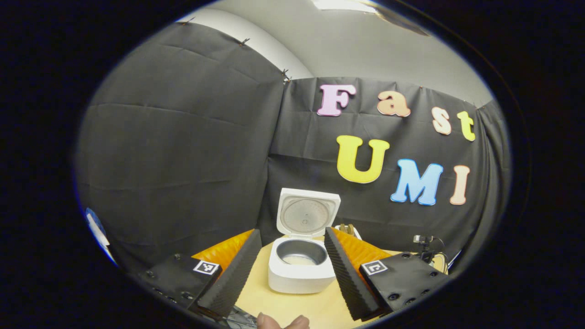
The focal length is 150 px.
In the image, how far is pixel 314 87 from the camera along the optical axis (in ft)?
3.769

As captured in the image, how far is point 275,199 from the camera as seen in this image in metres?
1.167

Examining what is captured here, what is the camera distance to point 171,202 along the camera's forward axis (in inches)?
21.66

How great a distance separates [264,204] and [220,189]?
48.1 centimetres

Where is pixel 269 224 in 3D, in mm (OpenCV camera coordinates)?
(-202, 558, 1182)

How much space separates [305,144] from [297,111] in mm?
368

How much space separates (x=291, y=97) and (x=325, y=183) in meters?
0.958

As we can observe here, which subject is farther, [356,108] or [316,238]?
[356,108]

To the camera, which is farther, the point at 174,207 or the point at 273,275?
the point at 174,207

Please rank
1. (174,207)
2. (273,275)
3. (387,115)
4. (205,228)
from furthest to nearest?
(387,115), (205,228), (174,207), (273,275)

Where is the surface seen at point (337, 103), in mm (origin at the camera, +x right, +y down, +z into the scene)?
(358, -591, 1048)

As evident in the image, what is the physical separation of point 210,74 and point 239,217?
1141mm

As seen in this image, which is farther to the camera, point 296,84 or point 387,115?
point 296,84

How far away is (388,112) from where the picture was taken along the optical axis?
0.830 metres

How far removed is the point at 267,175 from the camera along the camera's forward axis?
1.237m

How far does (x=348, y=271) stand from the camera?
0.216 ft

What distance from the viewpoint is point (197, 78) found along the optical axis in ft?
1.798

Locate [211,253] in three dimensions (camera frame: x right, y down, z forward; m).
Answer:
(-0.064, 0.077, 0.083)

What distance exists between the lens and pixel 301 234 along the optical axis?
2.036ft

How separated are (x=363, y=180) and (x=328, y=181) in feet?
0.801

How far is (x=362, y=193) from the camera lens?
2.937 feet

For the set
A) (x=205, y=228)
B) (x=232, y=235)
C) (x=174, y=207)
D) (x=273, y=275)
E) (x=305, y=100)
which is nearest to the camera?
(x=273, y=275)

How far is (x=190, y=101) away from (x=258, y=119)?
1.901 ft
